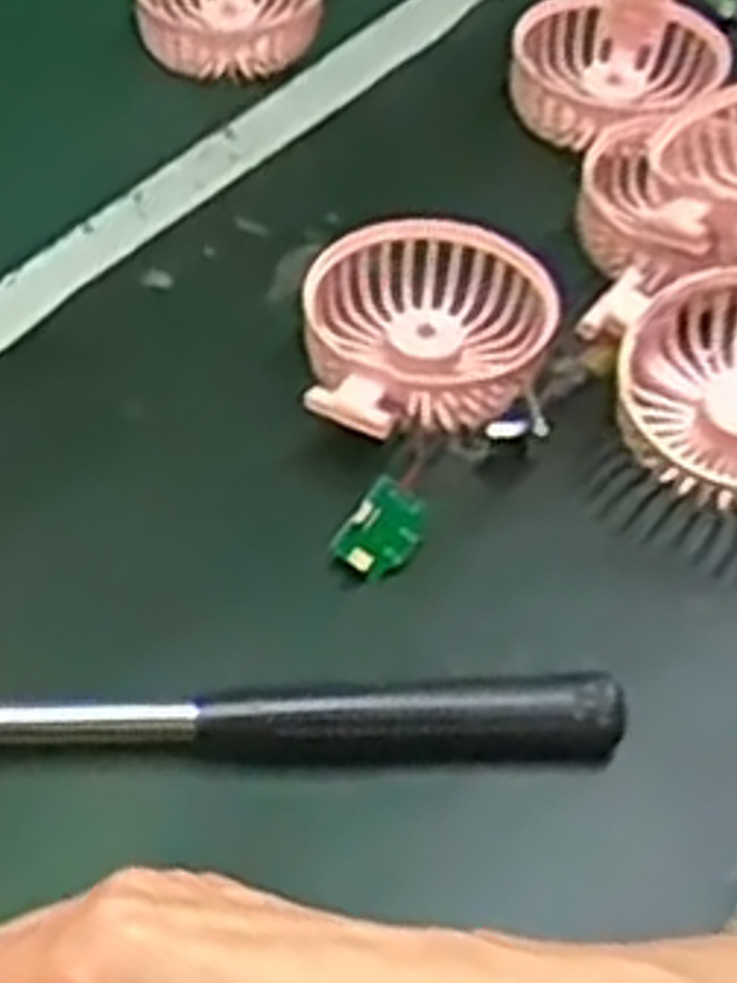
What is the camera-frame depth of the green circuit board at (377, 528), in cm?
57.9
